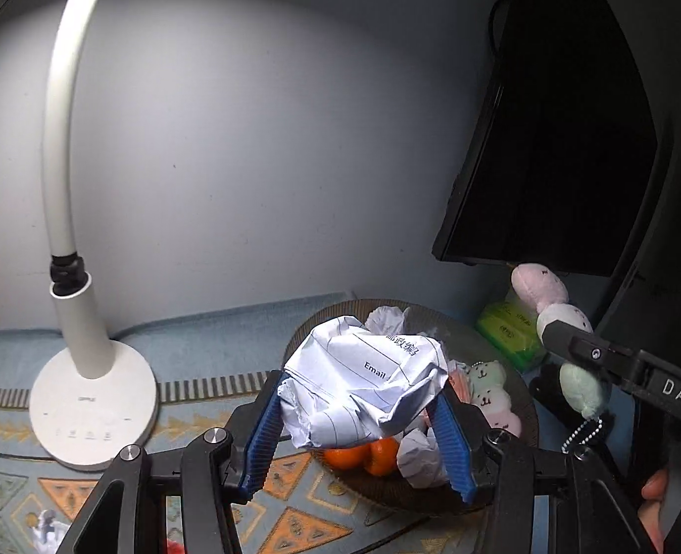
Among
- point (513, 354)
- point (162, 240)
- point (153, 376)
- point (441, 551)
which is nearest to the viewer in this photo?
point (441, 551)

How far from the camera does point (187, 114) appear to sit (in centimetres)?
23.3

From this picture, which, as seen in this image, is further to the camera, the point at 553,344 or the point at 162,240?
the point at 162,240

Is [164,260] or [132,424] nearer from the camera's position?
[132,424]

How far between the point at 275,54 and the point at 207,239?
0.206 m

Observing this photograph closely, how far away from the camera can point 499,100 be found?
0.779 ft

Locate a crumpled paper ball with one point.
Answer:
[365,379]

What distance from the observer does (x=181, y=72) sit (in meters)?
0.207

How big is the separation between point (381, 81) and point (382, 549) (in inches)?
18.27

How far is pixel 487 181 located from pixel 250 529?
39.6 centimetres

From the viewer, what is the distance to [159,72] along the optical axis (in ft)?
0.641

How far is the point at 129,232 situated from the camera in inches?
10.31

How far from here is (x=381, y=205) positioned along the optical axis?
38.5cm

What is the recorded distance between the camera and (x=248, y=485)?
0.059m

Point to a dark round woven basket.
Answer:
[525, 403]

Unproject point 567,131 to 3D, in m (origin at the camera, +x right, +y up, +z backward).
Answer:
(0.300, 0.205, -0.290)

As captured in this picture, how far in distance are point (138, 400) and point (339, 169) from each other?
1.065 feet

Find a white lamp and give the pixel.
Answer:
[93, 409]

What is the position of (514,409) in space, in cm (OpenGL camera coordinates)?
(19.4, -14.5, -27.5)

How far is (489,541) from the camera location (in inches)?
1.39
